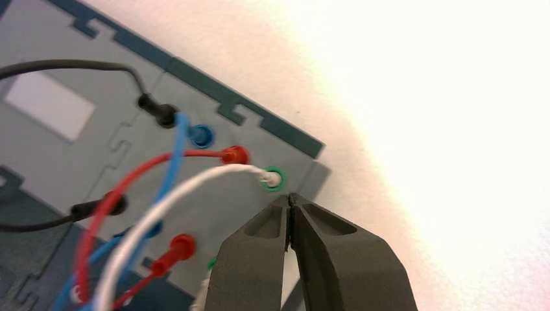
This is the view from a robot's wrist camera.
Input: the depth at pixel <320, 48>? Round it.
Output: ~24 cm
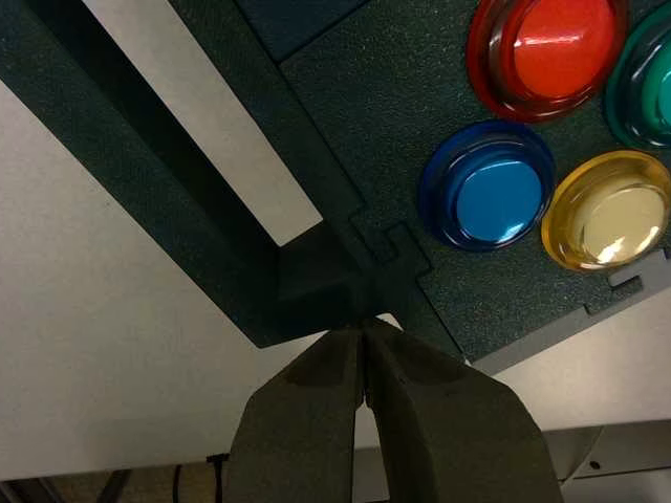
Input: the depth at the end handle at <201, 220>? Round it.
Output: ~11 cm
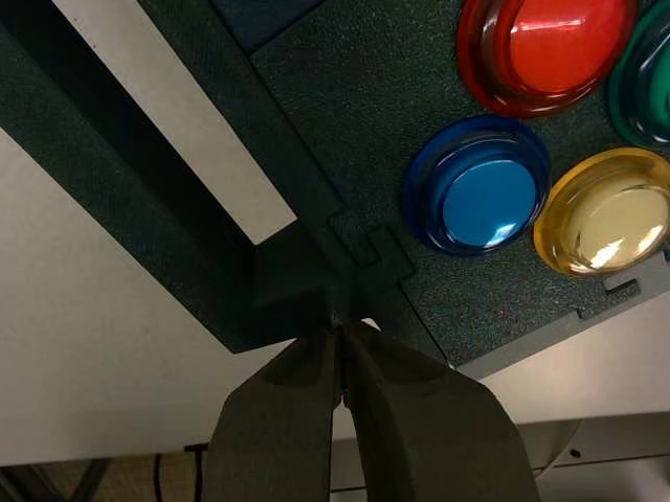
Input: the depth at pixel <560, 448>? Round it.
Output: ~48 cm
